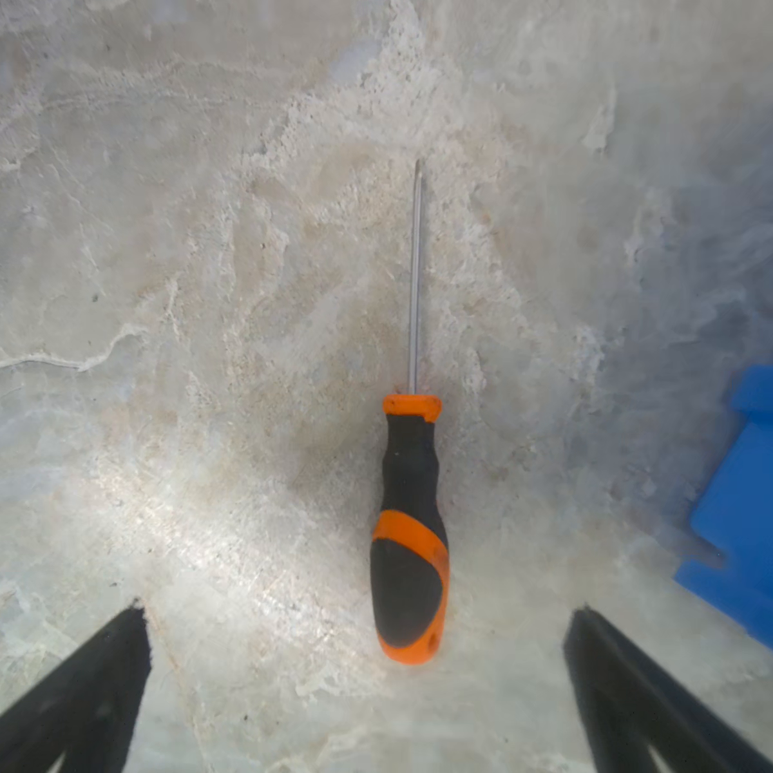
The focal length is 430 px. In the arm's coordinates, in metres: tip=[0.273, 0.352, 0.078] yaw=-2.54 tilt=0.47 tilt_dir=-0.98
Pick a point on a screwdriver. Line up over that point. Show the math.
Screwdriver: at (411, 572)
Where the gripper would land: (368, 552)
Error right in the image ≈ 0.013 m
Error up in the image ≈ -0.004 m
Image right, in the arm's axes = (cos(yaw), sin(yaw)) = (cos(-2.54), sin(-2.54)) = (-0.824, -0.566)
Image up, in the arm's axes = (-sin(yaw), cos(yaw)) = (0.566, -0.824)
Move = error right * image right + error up * image up = 0.013 * (-0.824, -0.566) + (-0.004) * (0.566, -0.824) = (-0.013, -0.004) m
New position = tip + move = (0.273, 0.352) + (-0.013, -0.004) = (0.260, 0.348) m
Length of the move = sqrt((-0.013)^2 + (-0.004)^2) = 0.014 m
Already lined up (within 0.02 m)? 0.014 < 0.02, so yes
